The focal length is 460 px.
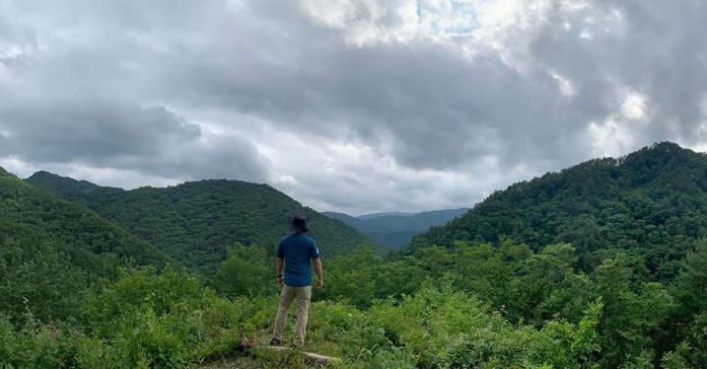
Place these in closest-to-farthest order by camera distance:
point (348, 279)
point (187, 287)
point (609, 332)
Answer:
point (187, 287), point (609, 332), point (348, 279)

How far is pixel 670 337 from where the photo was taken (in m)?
19.6

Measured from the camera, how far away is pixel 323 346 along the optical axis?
22.8 feet

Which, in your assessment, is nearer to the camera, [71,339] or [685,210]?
[71,339]

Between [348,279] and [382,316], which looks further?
[348,279]

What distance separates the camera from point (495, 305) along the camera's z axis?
20852 millimetres

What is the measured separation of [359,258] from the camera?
4288cm

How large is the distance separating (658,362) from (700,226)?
5165 cm

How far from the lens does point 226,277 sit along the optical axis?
132ft

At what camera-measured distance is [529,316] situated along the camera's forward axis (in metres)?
19.3

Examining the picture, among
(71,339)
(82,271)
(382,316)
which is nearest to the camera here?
(71,339)

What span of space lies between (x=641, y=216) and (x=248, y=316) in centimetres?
7938

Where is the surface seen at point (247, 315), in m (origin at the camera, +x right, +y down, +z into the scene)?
(-1.95, 2.42, 8.52)

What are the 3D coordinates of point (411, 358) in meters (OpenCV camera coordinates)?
(0.79, 2.37, 6.28)

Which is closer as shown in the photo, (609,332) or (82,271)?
(609,332)

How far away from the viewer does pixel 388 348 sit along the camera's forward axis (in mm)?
6661

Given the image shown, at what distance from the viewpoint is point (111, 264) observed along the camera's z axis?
7093cm

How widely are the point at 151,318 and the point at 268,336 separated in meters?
1.89

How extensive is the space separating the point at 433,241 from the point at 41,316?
6052 centimetres

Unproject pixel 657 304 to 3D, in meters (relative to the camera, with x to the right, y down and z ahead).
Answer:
(12.21, 4.82, 18.62)

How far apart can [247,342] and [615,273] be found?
16.7 metres

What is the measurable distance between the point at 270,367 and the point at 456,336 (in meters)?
2.82

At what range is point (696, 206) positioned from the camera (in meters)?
73.4
